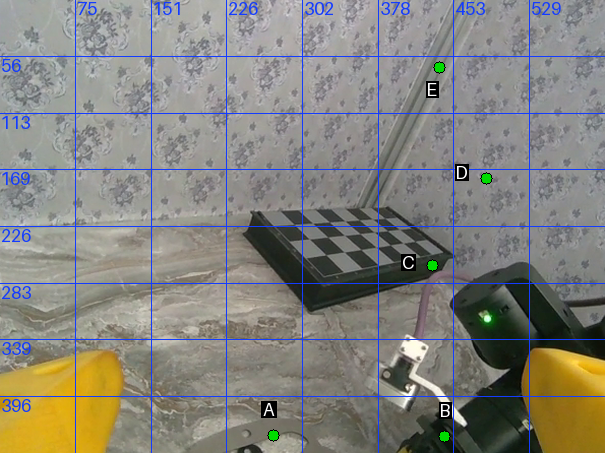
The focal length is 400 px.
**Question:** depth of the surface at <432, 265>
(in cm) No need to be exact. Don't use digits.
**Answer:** Seventy-one centimetres

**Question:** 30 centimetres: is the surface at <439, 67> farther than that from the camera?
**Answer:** Yes

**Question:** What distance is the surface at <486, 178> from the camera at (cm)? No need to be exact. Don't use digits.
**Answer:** Seventy-five centimetres

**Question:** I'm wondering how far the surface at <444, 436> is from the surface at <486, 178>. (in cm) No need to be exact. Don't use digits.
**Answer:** Fifty-eight centimetres

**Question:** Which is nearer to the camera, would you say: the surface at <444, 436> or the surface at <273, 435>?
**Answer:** The surface at <444, 436>

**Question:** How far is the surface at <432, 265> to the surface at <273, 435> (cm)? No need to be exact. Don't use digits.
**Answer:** Forty-five centimetres

